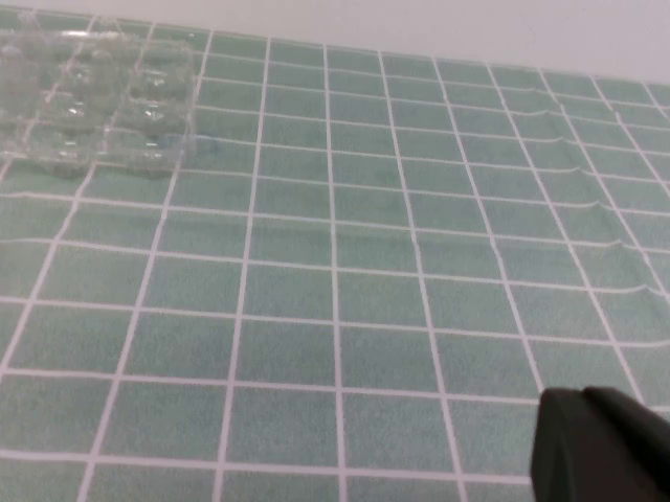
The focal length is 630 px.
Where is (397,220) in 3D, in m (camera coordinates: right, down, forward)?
(0.039, -0.027, 0.382)

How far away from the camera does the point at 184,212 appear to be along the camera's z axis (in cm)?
36.0

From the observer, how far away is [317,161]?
0.414 meters

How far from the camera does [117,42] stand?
0.489 m

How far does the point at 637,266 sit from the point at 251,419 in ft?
0.827

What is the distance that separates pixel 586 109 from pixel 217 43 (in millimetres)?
302

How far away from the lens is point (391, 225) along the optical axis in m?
0.378

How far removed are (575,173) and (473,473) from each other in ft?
0.849

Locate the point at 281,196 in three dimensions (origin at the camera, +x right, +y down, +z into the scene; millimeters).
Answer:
(-31, -42, 383)

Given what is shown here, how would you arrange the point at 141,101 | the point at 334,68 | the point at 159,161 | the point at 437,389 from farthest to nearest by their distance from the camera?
the point at 334,68 → the point at 141,101 → the point at 159,161 → the point at 437,389

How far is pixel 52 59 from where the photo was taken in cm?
45.8

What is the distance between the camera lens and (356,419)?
0.279 m

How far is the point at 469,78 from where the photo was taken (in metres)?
0.529

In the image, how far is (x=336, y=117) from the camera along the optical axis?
0.457 meters

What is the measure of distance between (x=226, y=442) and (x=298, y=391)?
0.131 feet

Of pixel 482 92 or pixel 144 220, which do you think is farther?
pixel 482 92

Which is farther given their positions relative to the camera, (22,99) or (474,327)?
(22,99)

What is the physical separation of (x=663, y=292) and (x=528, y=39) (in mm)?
273

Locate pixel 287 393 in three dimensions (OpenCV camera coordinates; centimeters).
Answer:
(-2.0, 5.8, 28.3)

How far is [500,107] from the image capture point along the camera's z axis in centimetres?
50.1

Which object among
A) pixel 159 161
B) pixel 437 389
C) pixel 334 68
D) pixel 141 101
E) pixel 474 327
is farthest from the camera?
pixel 334 68

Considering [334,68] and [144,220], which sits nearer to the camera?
[144,220]

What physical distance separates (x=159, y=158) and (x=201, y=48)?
150 mm
